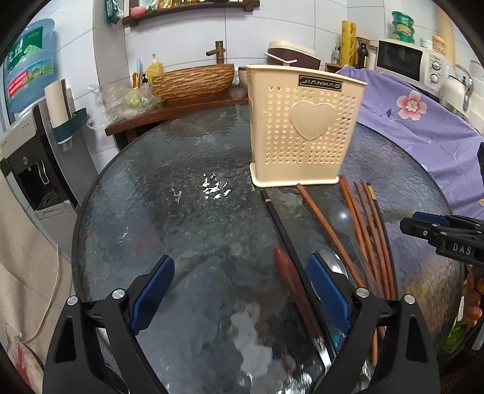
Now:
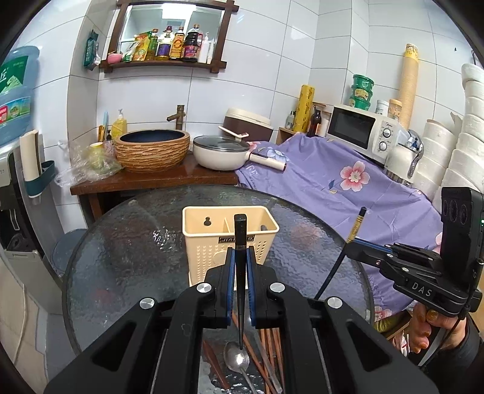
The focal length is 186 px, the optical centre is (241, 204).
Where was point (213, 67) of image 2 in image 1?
[246, 5]
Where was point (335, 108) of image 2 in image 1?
[380, 42]
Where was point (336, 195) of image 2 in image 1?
[396, 124]
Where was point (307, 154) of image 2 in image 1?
hidden
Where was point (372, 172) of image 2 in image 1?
[429, 102]
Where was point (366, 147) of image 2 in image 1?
[418, 79]
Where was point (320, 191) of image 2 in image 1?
[379, 117]
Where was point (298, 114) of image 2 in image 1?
[343, 49]
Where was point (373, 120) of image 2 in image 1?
[420, 52]
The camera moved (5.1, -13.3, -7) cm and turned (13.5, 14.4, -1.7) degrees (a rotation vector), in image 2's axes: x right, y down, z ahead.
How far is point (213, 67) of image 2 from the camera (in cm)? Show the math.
Match in image 1: (246, 5)
Lens distortion: too large to triangulate
Estimated depth ~ 86.8 cm
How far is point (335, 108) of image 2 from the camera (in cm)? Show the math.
Match in image 1: (380, 42)
Lens distortion: too large to triangulate
Estimated depth ~ 92.1 cm
